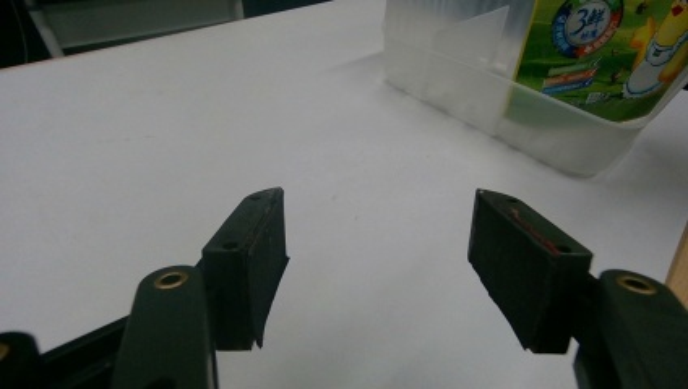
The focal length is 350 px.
please estimate depth for point column 253, row 354
I need it in cm. Return JSON. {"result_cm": 15.9}
Which of point column 88, row 49 and point column 229, row 234 is the camera farther from? Return JSON. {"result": "point column 88, row 49"}
For point column 148, row 128 and point column 654, row 230, how much farther from the camera is the first? I need it in cm. Return JSON. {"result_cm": 4.7}
point column 289, row 329 vs point column 645, row 23, which is further away
Return JSON. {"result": "point column 645, row 23"}
How far from point column 229, row 234 is point column 654, row 230? I need it in cm. Return JSON. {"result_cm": 27.6}
distance from point column 645, row 23 to point column 88, row 49? I need it in cm. Return JSON. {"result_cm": 171.5}
